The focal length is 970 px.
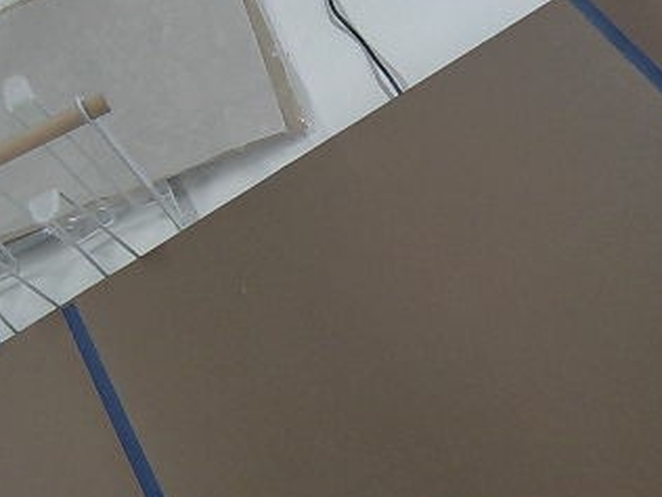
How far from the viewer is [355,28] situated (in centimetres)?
84.0

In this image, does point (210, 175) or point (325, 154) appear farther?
point (210, 175)

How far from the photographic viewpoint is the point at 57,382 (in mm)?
629

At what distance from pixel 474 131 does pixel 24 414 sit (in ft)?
1.116

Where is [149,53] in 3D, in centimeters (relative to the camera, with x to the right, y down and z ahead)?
(-15.9, -17.1, 87.9)

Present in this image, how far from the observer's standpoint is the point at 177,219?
0.761 metres

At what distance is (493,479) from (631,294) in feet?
0.440

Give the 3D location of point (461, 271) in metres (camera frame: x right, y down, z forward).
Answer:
(0.080, 0.014, 0.590)

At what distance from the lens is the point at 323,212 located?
637mm

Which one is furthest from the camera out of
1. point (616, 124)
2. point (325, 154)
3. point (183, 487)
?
point (325, 154)

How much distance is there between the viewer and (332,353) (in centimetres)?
58.8

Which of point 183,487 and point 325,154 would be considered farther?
point 325,154

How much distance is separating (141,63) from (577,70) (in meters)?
0.406

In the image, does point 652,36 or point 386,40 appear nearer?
point 652,36

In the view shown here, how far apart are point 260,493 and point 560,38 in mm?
354

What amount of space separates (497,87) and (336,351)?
209 mm

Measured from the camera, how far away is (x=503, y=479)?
1.721 feet

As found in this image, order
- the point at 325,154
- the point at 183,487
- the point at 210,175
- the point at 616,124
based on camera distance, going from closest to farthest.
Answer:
the point at 183,487 < the point at 616,124 < the point at 325,154 < the point at 210,175

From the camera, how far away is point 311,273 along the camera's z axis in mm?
618

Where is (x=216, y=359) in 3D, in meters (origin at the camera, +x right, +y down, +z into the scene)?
(-0.071, 0.069, 0.606)

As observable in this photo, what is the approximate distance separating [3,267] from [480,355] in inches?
16.85

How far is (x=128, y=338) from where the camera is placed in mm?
631

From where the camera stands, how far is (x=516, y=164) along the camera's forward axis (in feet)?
2.020
